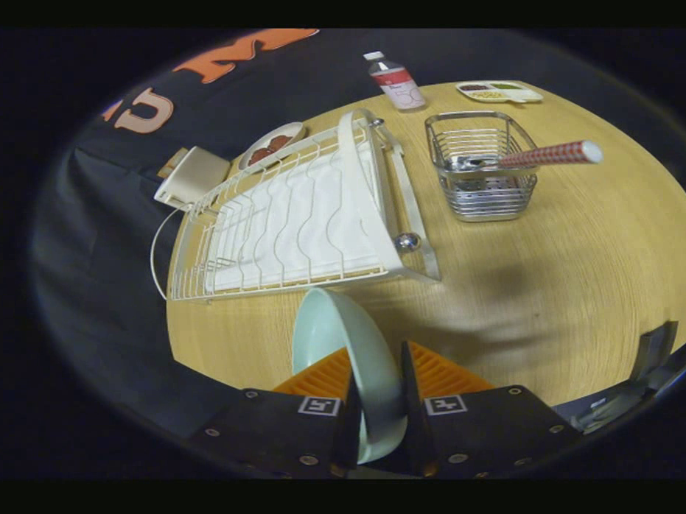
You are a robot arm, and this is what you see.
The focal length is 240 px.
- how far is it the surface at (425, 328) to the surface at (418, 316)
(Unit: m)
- 0.015 m
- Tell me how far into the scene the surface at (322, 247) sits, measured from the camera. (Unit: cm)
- 29.5 cm
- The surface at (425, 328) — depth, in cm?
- 20.3 cm
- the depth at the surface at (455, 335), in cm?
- 18.6 cm
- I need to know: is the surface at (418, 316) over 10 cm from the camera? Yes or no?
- Yes
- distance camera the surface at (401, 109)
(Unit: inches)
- 13.0 in
